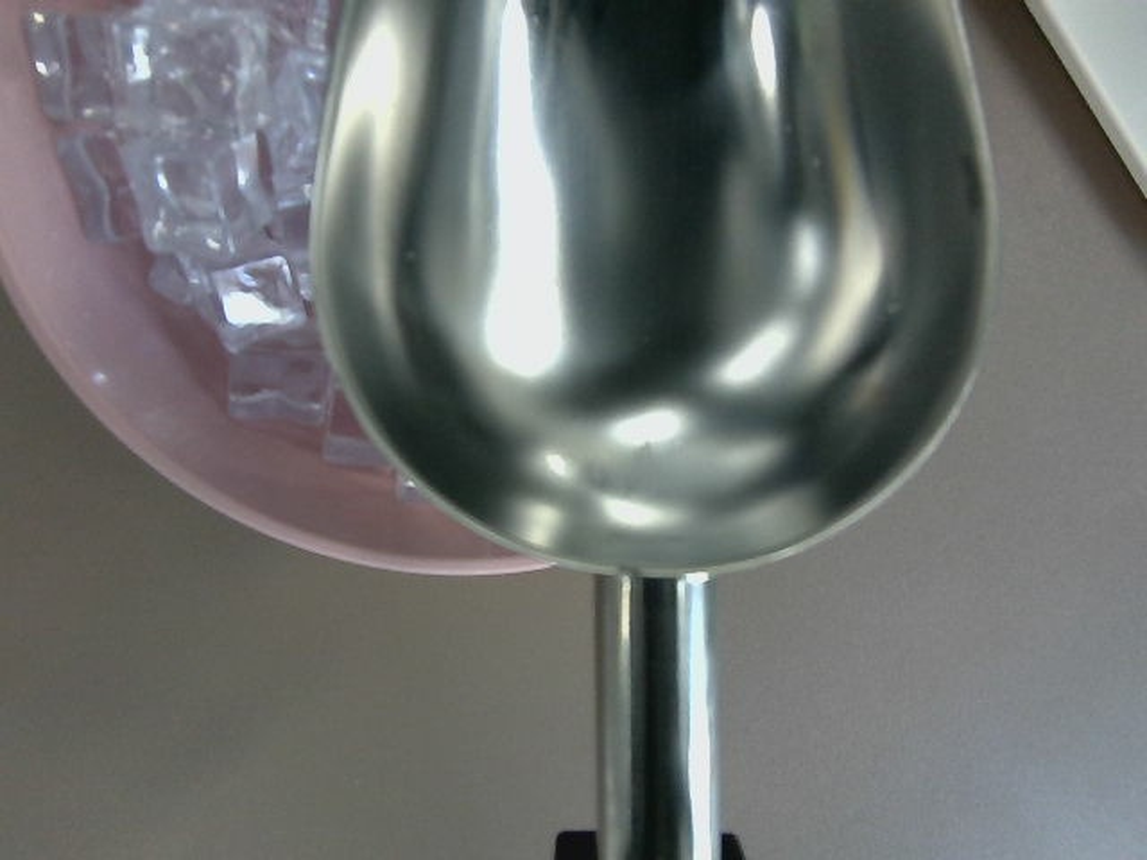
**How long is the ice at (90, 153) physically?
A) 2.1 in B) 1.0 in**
B) 1.0 in

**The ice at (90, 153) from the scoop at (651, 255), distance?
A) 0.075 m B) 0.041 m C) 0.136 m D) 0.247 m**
C) 0.136 m

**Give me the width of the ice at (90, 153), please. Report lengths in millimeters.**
12 mm.

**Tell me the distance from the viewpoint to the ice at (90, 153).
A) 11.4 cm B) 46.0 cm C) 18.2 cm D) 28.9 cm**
C) 18.2 cm

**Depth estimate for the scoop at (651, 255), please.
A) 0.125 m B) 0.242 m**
A) 0.125 m

